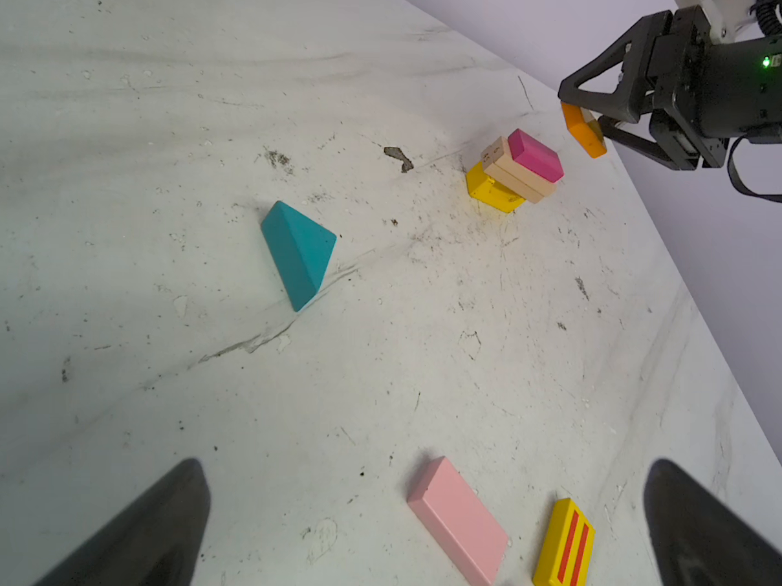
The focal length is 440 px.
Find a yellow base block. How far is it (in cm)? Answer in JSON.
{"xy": [492, 189], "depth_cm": 44.0}
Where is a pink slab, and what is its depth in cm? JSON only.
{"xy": [458, 520], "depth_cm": 24.5}
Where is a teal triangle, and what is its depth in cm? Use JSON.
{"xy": [300, 253], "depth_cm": 25.1}
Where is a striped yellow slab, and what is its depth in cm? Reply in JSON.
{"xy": [565, 557], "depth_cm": 28.0}
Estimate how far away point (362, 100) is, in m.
0.410
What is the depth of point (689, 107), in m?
0.283
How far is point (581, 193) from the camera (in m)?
0.638
